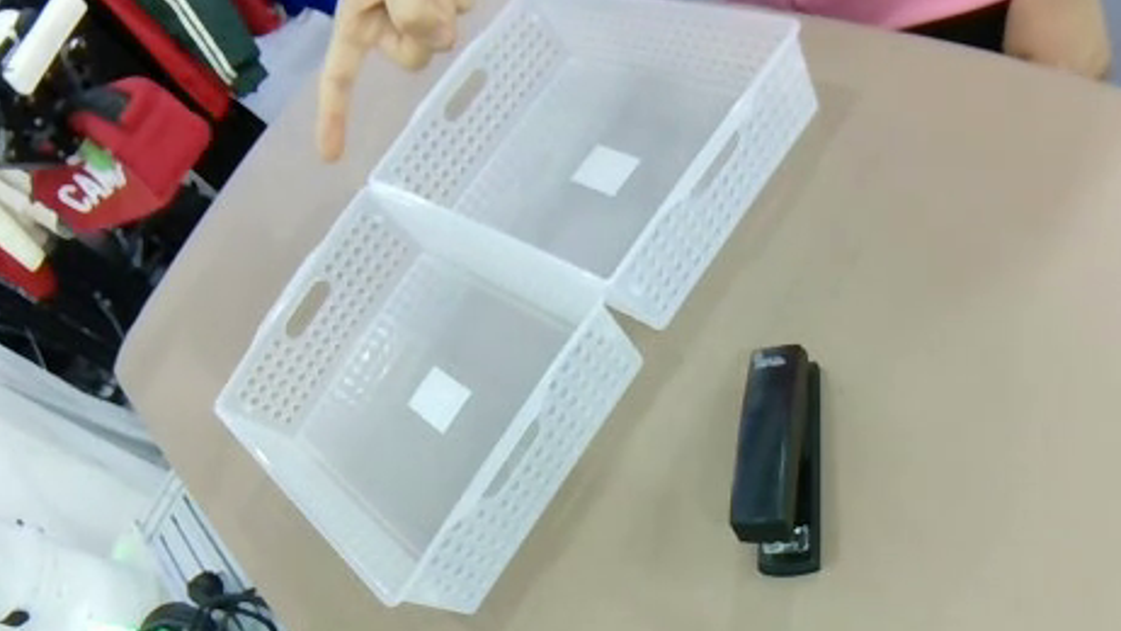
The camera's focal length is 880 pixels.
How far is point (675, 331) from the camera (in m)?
0.55
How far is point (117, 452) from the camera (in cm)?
192.6
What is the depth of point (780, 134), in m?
0.55
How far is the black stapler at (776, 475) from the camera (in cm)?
45.8
